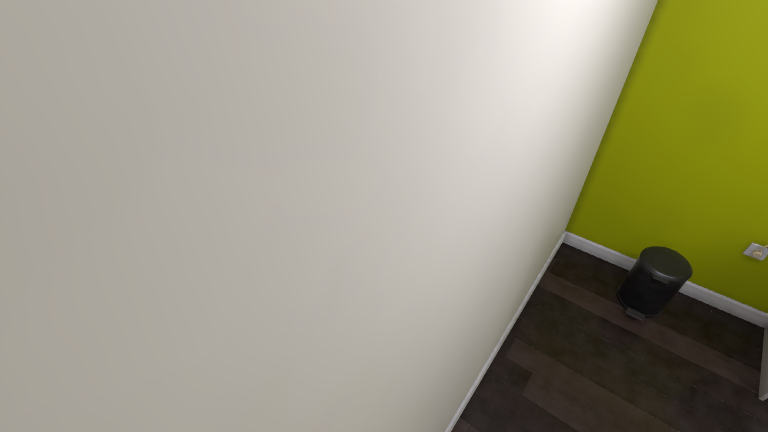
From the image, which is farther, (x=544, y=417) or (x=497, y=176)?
(x=544, y=417)

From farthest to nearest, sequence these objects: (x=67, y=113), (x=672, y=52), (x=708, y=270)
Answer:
(x=708, y=270)
(x=672, y=52)
(x=67, y=113)

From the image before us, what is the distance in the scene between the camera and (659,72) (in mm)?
1797

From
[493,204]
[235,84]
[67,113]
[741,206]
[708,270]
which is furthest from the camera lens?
[708,270]

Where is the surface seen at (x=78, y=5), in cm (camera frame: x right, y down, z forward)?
(-12.8, -8.8, 16.0)

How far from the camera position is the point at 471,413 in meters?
1.910

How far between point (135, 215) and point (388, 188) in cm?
26.3

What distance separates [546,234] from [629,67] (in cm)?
88.2

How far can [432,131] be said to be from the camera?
1.513 feet

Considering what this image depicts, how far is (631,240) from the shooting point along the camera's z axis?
2376 mm

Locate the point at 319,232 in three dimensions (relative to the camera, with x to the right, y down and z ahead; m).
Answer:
(-0.061, 0.016, 0.360)

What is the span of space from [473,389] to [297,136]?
6.354 ft

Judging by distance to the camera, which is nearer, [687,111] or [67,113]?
[67,113]

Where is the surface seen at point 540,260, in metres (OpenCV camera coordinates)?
(0.871, 0.248, 2.126)

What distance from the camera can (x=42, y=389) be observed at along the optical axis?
0.212 meters

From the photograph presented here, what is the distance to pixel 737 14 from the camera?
1.529 m

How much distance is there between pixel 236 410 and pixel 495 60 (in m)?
0.523

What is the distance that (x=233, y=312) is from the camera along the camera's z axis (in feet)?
1.016

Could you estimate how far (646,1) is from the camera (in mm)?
1407

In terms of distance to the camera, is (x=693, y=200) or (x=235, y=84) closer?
(x=235, y=84)

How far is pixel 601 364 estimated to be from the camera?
2058 millimetres

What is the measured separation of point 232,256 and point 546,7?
1.982 feet

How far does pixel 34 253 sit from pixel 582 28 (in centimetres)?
97.8
